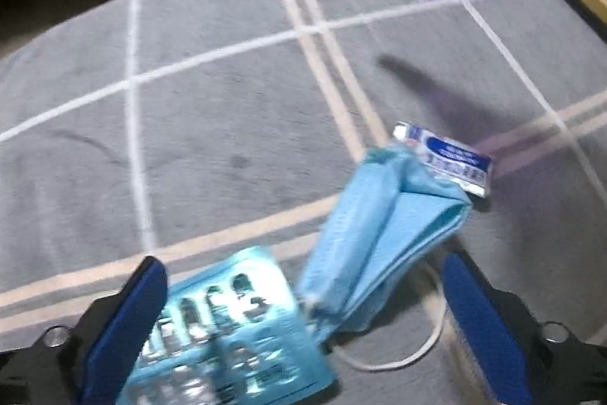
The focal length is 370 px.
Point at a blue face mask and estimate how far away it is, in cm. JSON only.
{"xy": [393, 212], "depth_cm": 15.1}
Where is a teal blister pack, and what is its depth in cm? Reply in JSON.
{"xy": [230, 353], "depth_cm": 13.2}
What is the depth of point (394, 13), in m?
0.244
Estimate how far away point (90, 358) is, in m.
0.065
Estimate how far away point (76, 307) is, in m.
0.150
